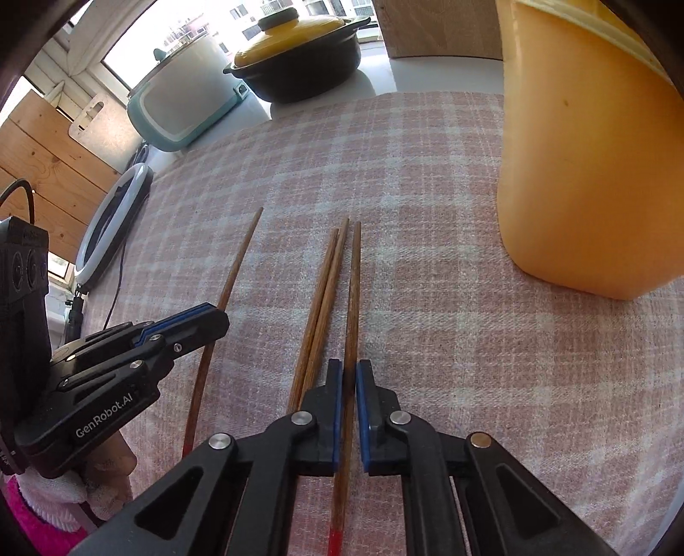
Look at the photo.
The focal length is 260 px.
Question: How far away does point (x=529, y=451) sit from the point where this was shot?
Answer: About 9.3 centimeters.

Question: Between point (x=529, y=451) and point (x=549, y=384), what's the distance?
Answer: About 3.7 centimeters.

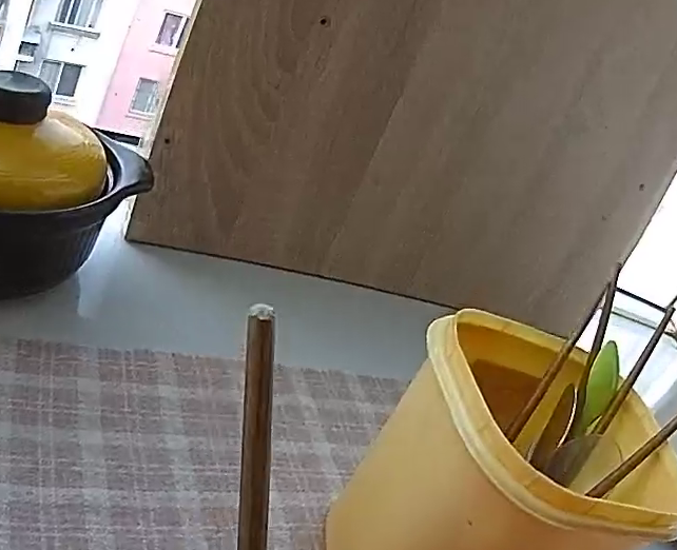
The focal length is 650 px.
Question: How far away does point (x=613, y=235) sit from the point where this was shot?
Answer: About 69.6 centimeters.

Question: Between point (x=147, y=103) and point (x=400, y=414), what's the distance?
Answer: About 40.6 centimeters.

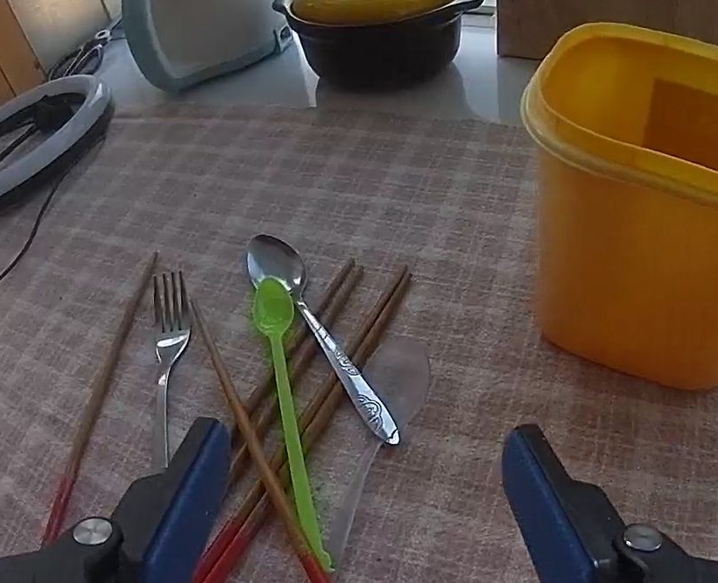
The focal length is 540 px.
Question: How far away does point (x=598, y=444) sit from the point where this was shot?
Answer: About 23.7 centimeters.

Question: Between point (x=598, y=444) and point (x=188, y=45), what's the distance?
Answer: About 50.4 centimeters.

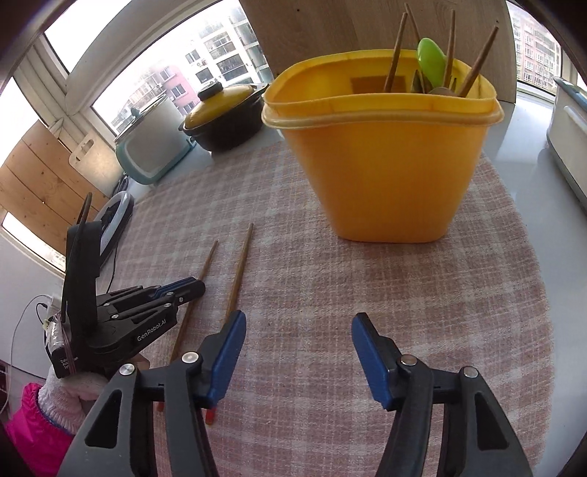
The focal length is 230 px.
Question: How far away does point (x=418, y=279) sit from the point where this was shot?
Answer: About 17.0 centimeters.

Question: Between point (x=422, y=205) and point (x=264, y=356), what's the distance?
Answer: About 17.3 centimeters.

